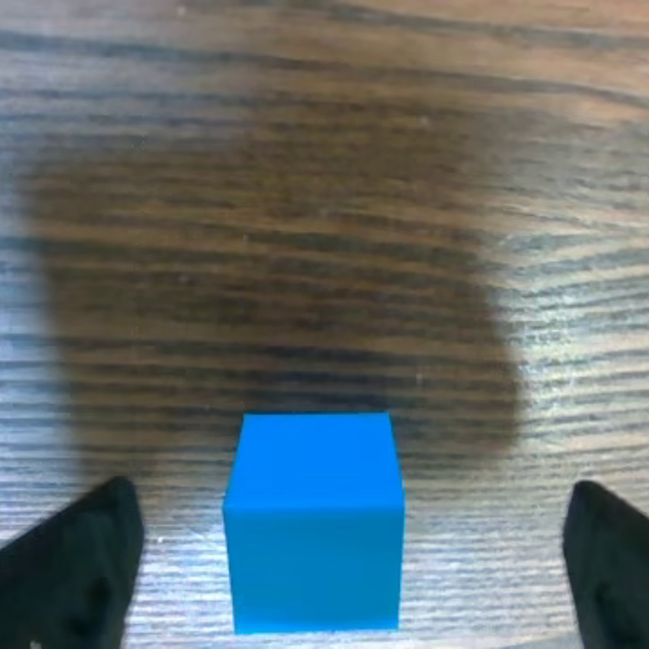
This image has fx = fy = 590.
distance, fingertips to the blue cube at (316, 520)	1.8 cm
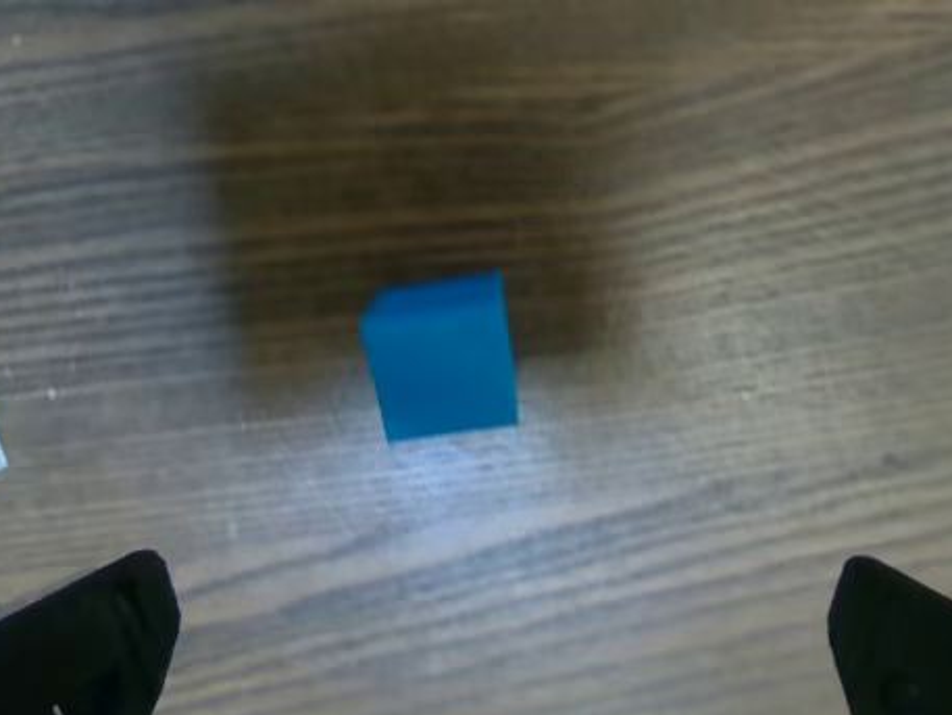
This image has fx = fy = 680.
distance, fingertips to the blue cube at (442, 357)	4.5 cm
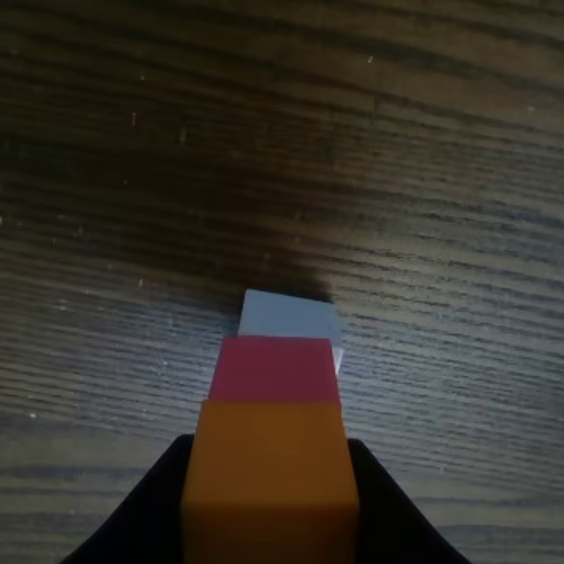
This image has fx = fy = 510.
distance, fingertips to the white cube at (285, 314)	5.0 cm
